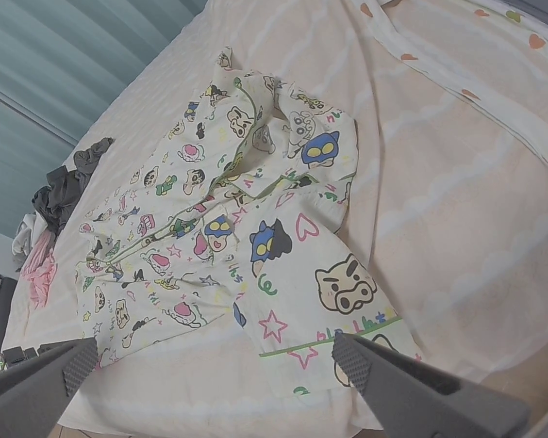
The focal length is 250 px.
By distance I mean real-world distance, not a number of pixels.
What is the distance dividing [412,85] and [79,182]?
0.970 meters

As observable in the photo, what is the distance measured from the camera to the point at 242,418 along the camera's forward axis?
0.203 m

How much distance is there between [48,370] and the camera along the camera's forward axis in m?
0.045

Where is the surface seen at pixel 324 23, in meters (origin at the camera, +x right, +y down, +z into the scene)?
(0.082, -0.259, 0.292)

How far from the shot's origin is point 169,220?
36.3 centimetres

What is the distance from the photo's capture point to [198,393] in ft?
0.748

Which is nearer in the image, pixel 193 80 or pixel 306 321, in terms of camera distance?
pixel 306 321

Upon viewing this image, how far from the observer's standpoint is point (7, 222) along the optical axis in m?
1.591

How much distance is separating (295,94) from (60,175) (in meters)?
0.839

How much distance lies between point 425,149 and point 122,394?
1.552 ft

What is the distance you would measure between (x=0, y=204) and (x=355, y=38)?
111.27 inches

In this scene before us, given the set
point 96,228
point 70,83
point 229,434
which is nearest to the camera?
point 229,434

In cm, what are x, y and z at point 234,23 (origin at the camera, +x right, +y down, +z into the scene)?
(-5.7, -38.2, 41.2)

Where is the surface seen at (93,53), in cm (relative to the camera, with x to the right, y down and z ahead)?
(-102.1, -102.0, 106.6)

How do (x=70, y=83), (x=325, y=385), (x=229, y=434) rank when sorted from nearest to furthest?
(x=325, y=385)
(x=229, y=434)
(x=70, y=83)

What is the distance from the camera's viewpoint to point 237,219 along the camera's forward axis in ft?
0.952

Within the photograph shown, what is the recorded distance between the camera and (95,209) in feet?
1.812

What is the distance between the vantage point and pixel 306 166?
0.273 meters

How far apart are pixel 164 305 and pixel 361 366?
0.288 meters

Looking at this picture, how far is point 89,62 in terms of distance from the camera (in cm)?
109.4

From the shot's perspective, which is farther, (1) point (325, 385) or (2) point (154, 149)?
(2) point (154, 149)

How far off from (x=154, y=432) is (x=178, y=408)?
0.102 meters
